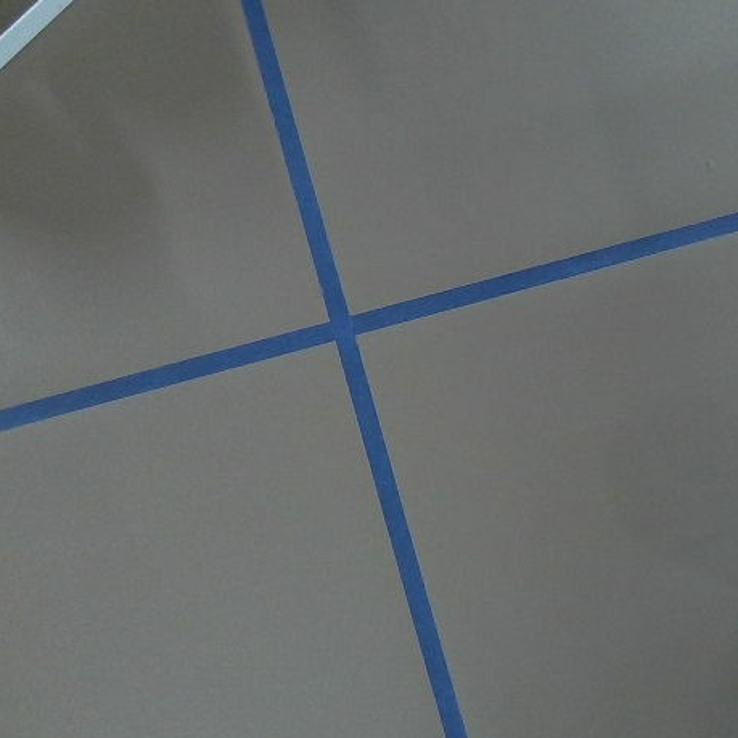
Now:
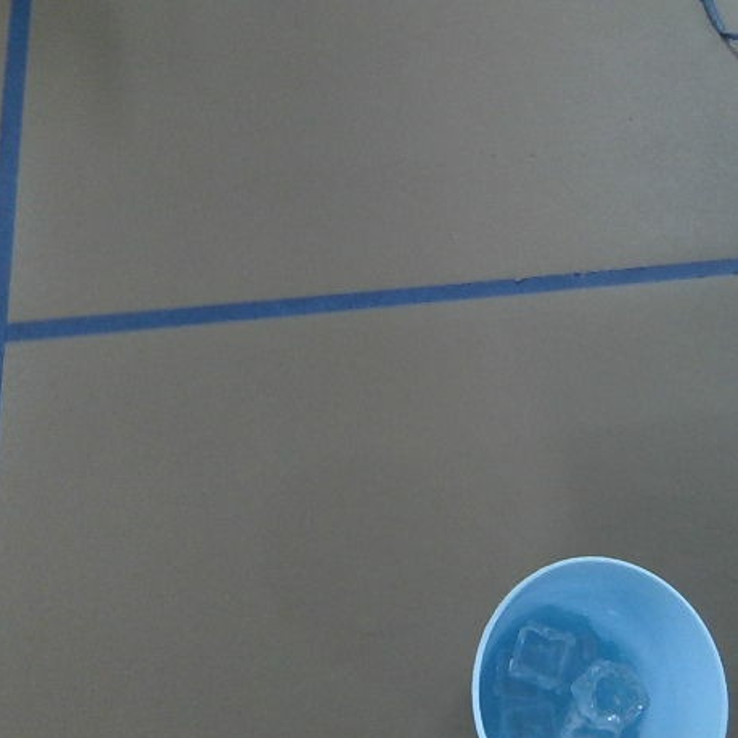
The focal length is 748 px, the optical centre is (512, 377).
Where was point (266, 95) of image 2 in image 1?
[505, 28]
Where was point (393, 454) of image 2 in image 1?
[691, 390]
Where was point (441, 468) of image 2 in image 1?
[732, 397]
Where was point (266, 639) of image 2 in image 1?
[623, 550]
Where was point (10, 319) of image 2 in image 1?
[351, 311]
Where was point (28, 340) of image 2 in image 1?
[372, 329]
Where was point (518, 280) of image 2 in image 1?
out of view
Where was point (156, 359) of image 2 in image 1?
[482, 332]
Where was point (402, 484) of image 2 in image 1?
[704, 416]
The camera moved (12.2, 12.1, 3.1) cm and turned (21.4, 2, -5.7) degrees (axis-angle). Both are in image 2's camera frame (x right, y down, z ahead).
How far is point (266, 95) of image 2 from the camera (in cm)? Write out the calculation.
In image 1: (505, 28)
Lens distortion: small
Without the rotation = (505, 28) rotated by (-21.4, -2, 5.7) degrees = (499, 329)
Parallax in y = 329 - 95 = 234 px
Pixels from centre = 329 - 377 = -48 px
Depth = (focal length × move down - pixels from centre × move ahead) / parallax = (748 × 12.1 - (-48) × 3.1) / 234 = (9050.8 - (-148.8)) / 234 = 9199.6 / 234 = 39.3 cm
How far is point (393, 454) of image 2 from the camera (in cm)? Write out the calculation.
In image 1: (691, 390)
Lens distortion: small
Without the rotation = (691, 390) rotated by (-21.4, -2, 5.7) degrees = (660, 702)
Parallax in x = 660 - 393 = 267 px
Pixels from centre = 660 - 512 = 148 px
Depth = (focal length × move right - pixels from centre × move ahead) / parallax = (748 × 12.2 - 148 × 3.1) / 267 = (9125.6 - 458.8) / 267 = 8666.8 / 267 = 32.5 cm
